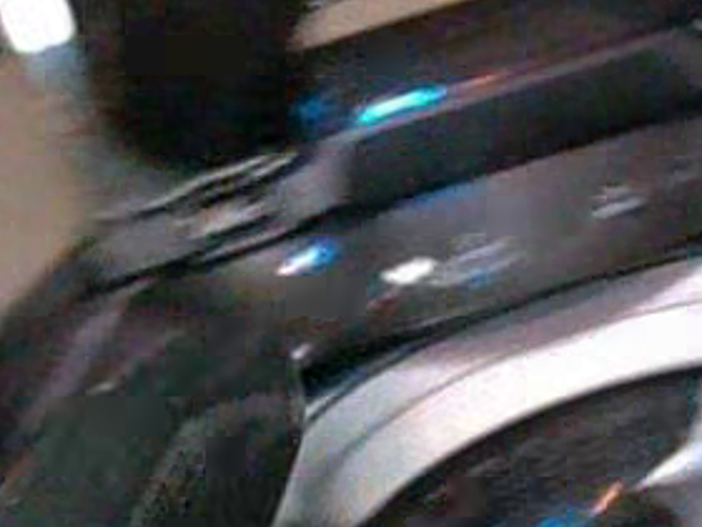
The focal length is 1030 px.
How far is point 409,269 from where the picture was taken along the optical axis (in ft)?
2.074

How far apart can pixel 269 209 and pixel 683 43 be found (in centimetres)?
26.6

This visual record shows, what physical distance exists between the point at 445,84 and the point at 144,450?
21.53 inches

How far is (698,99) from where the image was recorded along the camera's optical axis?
1.999 ft

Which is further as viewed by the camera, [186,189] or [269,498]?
[186,189]

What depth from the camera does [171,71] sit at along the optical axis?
1.889ft

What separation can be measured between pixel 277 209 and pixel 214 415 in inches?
20.87

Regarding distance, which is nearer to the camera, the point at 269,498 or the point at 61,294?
the point at 269,498

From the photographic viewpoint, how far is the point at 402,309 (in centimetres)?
64.1

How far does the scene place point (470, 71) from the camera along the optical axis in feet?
1.992

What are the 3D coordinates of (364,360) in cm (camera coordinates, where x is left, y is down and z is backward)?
(-1.0, 6.1, -66.2)

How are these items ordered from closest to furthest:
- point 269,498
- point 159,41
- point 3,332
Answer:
point 269,498, point 3,332, point 159,41

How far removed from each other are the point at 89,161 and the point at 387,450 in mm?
250

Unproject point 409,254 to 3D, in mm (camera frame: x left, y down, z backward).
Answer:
(-37, -6, -630)

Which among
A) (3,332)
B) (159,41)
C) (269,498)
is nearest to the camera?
(269,498)

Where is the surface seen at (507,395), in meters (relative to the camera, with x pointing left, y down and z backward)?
(-0.107, 0.090, -0.697)

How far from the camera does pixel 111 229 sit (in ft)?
1.979

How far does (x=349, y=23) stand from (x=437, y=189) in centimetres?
11.0

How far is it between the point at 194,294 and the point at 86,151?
9.7 cm

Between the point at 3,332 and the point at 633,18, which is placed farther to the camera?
the point at 633,18

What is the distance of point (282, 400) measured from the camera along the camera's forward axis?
96 millimetres

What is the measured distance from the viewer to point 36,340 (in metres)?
0.491

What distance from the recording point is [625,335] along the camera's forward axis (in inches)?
27.26
